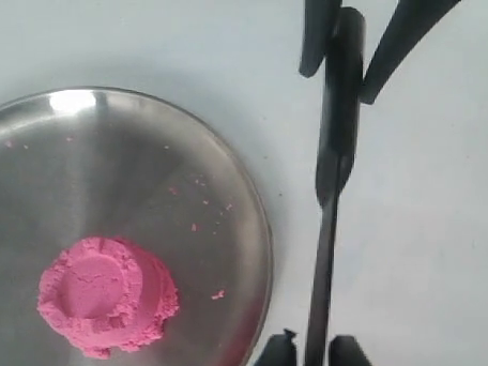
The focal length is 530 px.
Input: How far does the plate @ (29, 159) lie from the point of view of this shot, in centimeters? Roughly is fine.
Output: 38 centimeters
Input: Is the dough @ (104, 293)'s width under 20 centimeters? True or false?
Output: True
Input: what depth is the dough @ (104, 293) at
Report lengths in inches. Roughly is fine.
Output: 13 inches
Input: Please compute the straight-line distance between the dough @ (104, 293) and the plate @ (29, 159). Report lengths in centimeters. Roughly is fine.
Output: 13 centimeters
